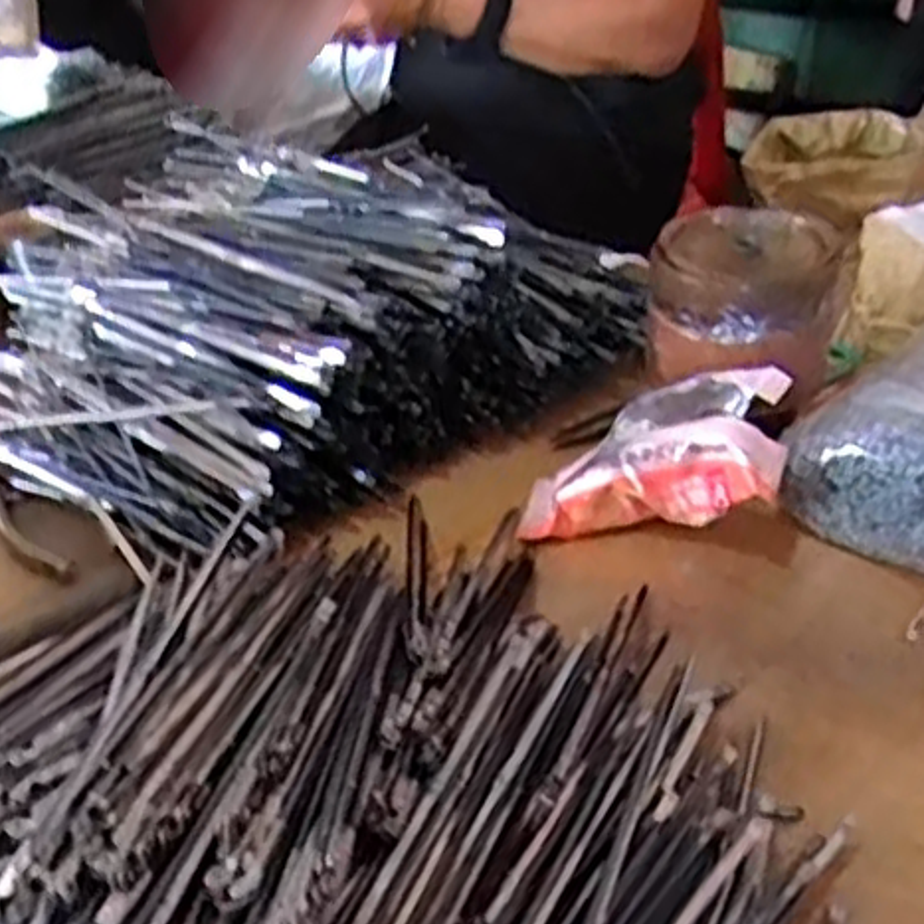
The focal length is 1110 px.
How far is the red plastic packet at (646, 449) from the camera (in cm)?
51.1
